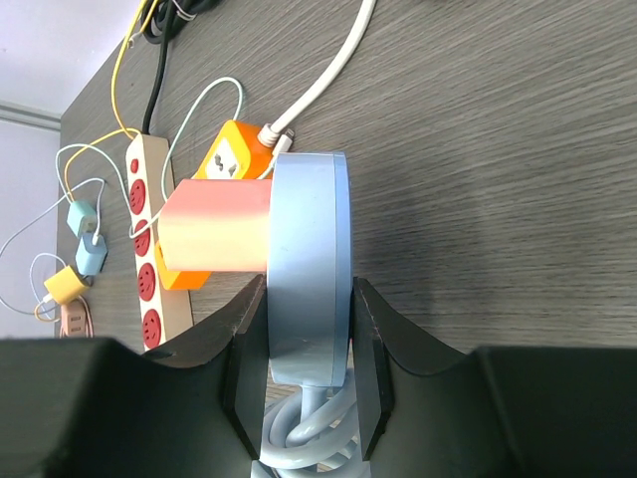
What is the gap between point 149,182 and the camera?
0.38 metres

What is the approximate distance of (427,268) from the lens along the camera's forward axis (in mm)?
199

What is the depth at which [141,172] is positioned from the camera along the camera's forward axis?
391 mm

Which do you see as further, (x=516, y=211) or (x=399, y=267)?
(x=399, y=267)

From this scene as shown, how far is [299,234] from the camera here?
0.13 m

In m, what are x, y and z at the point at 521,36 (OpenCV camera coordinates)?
(0.090, -0.090, 0.172)

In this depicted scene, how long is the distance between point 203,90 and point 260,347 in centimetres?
32.3

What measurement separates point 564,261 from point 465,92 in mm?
92

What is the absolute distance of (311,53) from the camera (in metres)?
0.27

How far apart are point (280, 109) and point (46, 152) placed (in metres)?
0.73

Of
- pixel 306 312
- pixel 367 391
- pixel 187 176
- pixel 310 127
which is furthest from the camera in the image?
pixel 187 176

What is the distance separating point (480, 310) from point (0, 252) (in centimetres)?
86.0

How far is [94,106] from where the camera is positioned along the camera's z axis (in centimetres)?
61.6

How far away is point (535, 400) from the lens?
0.104ft

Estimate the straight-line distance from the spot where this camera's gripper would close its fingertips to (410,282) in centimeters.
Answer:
7.5

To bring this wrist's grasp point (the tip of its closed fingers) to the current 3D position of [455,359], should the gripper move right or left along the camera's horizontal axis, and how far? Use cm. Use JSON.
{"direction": "right", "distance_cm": 2.8}

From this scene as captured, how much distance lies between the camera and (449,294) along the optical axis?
0.623 ft

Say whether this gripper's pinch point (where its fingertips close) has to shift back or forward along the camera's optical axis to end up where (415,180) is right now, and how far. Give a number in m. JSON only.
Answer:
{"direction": "forward", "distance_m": 0.057}

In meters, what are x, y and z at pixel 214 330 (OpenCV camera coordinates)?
(-0.024, 0.021, 0.090)

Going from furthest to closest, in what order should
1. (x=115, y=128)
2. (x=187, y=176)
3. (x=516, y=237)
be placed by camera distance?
(x=115, y=128) > (x=187, y=176) > (x=516, y=237)

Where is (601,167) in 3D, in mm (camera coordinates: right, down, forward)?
(109, -27, 149)

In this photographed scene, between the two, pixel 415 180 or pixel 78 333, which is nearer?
pixel 415 180

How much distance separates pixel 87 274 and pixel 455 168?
0.53m

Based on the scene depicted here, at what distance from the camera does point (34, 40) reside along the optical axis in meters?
0.55

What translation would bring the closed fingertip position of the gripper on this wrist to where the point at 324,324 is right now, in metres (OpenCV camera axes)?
(0.004, 0.010, -0.023)

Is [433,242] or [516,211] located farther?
[433,242]

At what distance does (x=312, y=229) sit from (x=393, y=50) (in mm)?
145
